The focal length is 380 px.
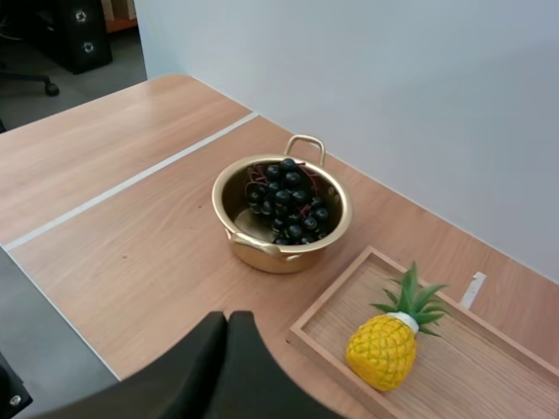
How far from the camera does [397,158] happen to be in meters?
0.56

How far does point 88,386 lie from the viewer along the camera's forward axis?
0.98 m

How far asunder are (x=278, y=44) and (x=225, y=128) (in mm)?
160

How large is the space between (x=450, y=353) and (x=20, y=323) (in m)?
1.17

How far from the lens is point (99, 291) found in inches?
16.29

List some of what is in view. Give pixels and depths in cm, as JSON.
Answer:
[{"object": "tray", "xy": [487, 389], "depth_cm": 37.6}]

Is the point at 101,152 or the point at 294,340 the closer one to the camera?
the point at 294,340

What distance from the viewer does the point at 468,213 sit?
534 millimetres

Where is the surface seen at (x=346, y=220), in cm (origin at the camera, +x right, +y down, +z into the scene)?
(7.6, 1.3, 43.7)

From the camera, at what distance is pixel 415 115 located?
51.3 centimetres

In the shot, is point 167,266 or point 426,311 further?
point 167,266

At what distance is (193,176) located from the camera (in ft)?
1.86

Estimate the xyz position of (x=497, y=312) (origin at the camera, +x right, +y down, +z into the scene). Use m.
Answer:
(0.262, 0.124, 0.456)

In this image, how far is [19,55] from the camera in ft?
6.91

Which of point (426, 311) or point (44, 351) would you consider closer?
point (426, 311)

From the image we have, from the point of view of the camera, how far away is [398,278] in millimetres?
460

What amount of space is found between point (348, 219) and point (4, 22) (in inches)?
102.10

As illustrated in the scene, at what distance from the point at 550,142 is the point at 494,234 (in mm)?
147
